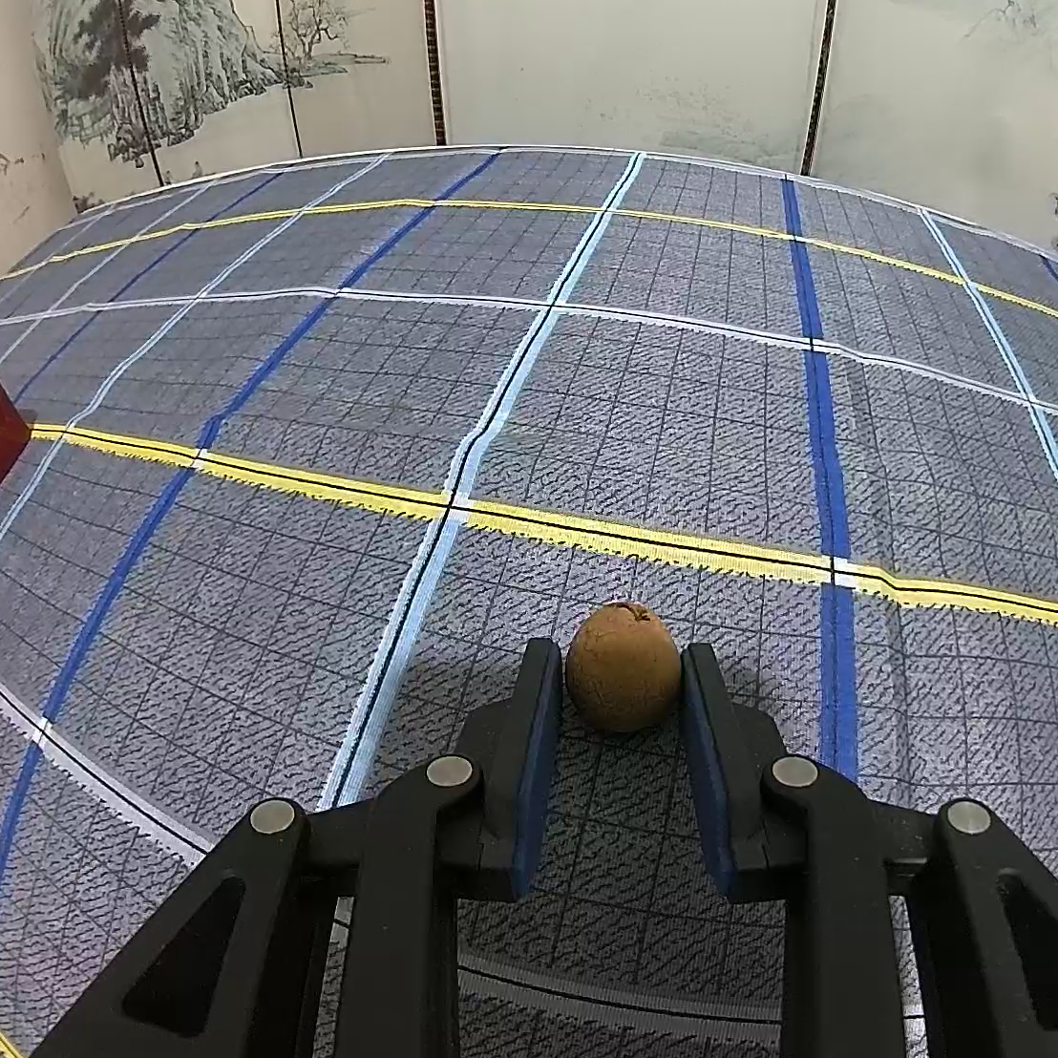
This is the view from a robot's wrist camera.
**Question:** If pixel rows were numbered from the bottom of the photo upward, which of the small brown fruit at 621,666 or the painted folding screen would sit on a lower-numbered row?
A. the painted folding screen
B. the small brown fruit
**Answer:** B.

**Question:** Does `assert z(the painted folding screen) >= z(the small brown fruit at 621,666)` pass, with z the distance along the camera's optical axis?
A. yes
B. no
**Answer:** A.

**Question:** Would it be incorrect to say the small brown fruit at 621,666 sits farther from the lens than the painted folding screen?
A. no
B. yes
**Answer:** B.

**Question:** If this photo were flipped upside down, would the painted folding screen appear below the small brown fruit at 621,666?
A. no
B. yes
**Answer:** B.

